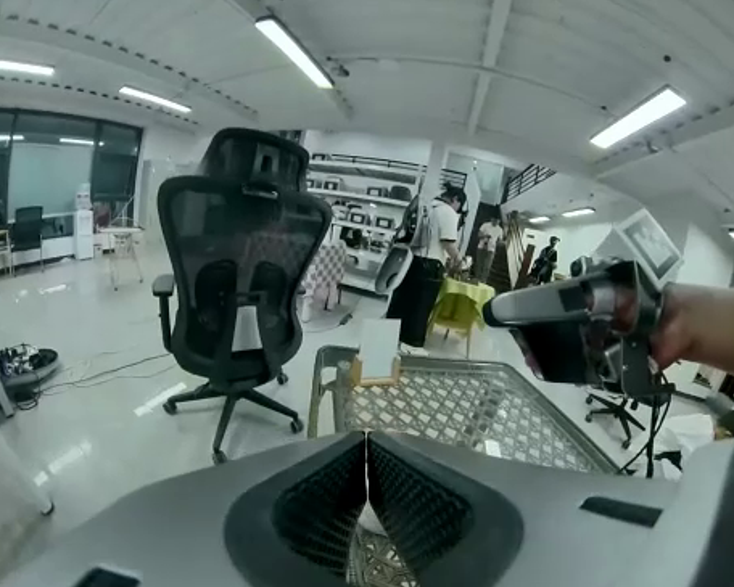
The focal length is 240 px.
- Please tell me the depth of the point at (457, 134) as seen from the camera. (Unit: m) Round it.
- It's 3.30 m away.
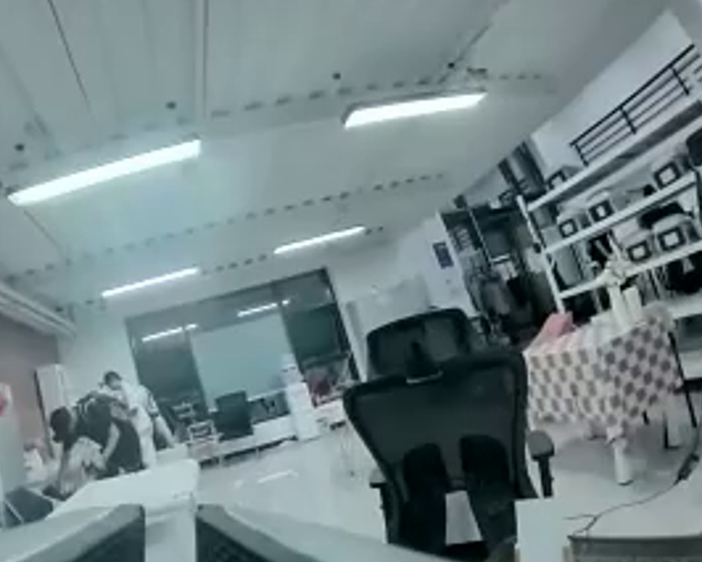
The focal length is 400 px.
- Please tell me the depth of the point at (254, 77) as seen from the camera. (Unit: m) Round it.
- It's 2.42 m away.
